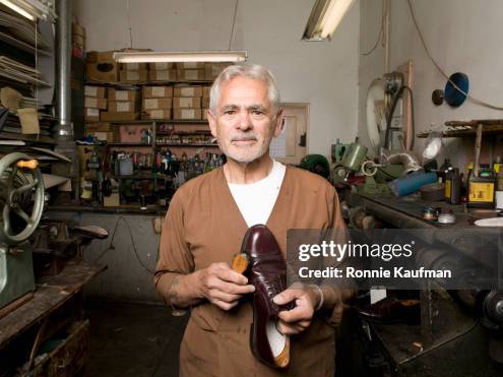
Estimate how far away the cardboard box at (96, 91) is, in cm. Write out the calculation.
Opposite edges: (84, 90), (106, 92)
Actual size: about 31.7 cm
Size in pixels = sqrt((106 - 84)^2 + (92 - 90)^2) = 22 px
Focal length: about 380 px
Depth = focal length * actual size / size in pixels = 380 * 31.7 / 22 = 547.5 cm
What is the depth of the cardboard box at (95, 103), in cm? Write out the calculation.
Opposite edges: (84, 102), (107, 104)
Actual size: about 32.5 cm
Size in pixels = sqrt((107 - 84)^2 + (104 - 102)^2) = 23 px
Depth = focal length * actual size / size in pixels = 380 * 32.5 / 23 = 537.0 cm
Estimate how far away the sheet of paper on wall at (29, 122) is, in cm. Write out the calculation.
Opposite edges: (28, 107), (28, 134)
Actual size: about 27.0 cm
Size in pixels = 134 - 107 = 27 px
Depth = focal length * actual size / size in pixels = 380 * 27.0 / 27 = 380.0 cm
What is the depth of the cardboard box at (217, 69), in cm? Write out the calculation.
Opposite edges: (204, 63), (232, 63)
Actual size: about 39.0 cm
Size in pixels = 232 - 204 = 28 px
Depth = focal length * actual size / size in pixels = 380 * 39.0 / 28 = 529.3 cm
